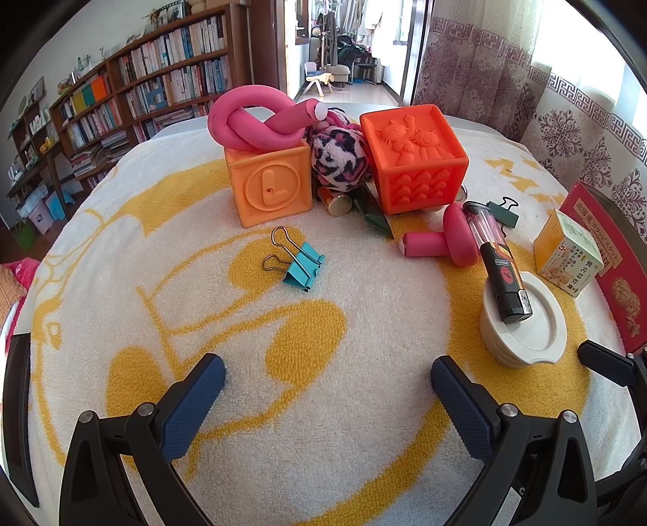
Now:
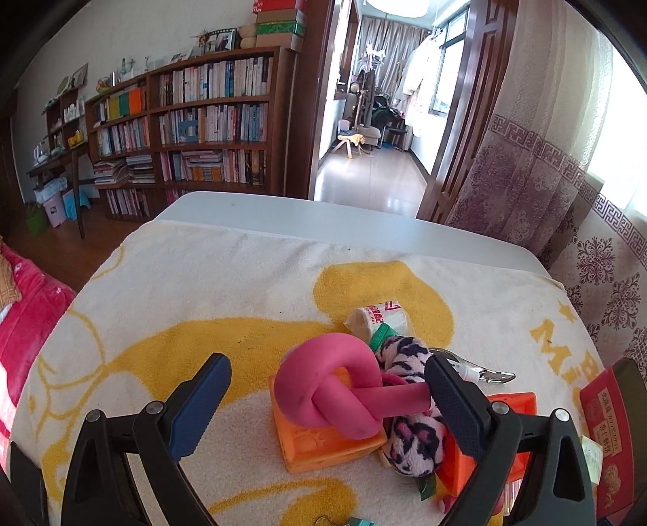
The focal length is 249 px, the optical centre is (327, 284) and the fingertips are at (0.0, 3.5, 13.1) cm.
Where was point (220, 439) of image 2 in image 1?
[188, 221]
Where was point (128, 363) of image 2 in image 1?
[122, 212]
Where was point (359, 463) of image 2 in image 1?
[307, 214]
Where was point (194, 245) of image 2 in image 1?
[175, 144]
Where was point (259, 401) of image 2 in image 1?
[223, 193]
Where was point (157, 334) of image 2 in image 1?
[147, 189]
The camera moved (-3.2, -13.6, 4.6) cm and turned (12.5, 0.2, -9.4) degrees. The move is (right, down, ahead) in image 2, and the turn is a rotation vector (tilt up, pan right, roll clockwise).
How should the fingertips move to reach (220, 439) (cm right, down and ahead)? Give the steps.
Same point in image 1: (188, 221)
Lens distortion: too large to triangulate
Depth: about 13.6 cm
Right of the camera: about -7.4 cm
Down from the camera: about 10.6 cm
Offset = (right, down, depth) - fingertips = (-7.4, 10.6, 13.6) - (0.0, 3.5, 13.1) = (-7.4, 7.1, 0.5) cm
Between the fingers? no
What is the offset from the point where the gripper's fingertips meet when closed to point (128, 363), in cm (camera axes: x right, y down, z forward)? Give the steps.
Same point in image 1: (122, 212)
Lens distortion: too large to triangulate
Depth: about 15.7 cm
Right of the camera: about -17.3 cm
Down from the camera: about 6.8 cm
Offset = (right, down, depth) - fingertips = (-17.3, 6.8, 15.7) - (0.0, 3.5, 13.1) = (-17.3, 3.3, 2.6) cm
Between the fingers? no
